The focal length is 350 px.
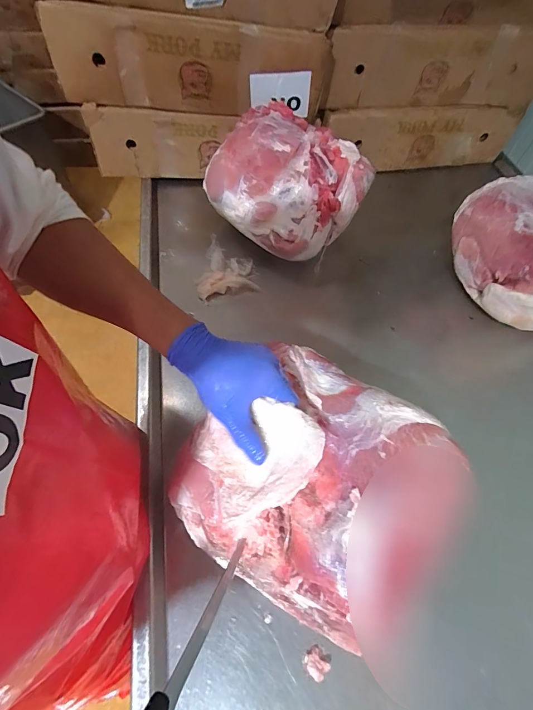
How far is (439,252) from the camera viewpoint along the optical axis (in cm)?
88.1

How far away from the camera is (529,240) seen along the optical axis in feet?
2.076

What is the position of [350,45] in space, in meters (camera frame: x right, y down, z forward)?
(0.188, -0.692, 0.777)

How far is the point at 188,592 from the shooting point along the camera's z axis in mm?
495

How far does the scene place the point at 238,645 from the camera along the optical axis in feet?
1.525

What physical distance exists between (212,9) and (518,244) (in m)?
0.748

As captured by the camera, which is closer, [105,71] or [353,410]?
[353,410]

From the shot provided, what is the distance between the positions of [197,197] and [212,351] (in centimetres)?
76.8

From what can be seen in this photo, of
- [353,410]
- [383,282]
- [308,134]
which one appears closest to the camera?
[353,410]

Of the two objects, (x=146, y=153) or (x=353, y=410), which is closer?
(x=353, y=410)

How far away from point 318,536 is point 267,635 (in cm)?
23.3

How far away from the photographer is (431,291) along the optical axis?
81.6 centimetres

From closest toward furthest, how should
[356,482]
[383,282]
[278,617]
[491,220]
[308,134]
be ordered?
[356,482]
[278,617]
[491,220]
[308,134]
[383,282]

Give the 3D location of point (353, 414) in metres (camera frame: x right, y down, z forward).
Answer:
(0.108, 0.073, 0.429)

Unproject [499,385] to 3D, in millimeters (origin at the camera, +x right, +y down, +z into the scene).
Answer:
(465, 62, 692)

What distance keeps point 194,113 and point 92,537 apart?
2.998 feet

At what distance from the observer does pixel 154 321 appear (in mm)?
364

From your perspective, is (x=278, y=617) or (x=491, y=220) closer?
(x=278, y=617)

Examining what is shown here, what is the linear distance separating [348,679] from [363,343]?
542 mm

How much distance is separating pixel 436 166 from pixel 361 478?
106.7 cm

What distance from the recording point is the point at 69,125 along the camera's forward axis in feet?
6.756

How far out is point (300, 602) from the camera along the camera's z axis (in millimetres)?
384

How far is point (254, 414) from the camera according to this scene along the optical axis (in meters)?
0.379
